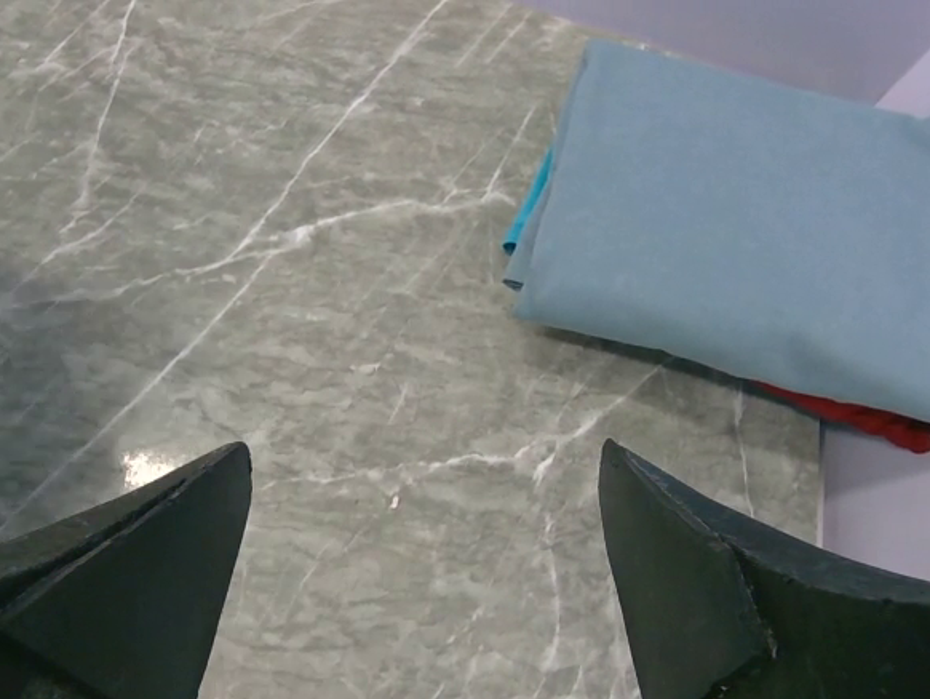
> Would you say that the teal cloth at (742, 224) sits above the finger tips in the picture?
yes
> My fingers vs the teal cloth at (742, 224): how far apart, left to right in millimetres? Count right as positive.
170
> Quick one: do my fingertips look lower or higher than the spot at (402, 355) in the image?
lower
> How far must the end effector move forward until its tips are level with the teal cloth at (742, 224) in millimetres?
210
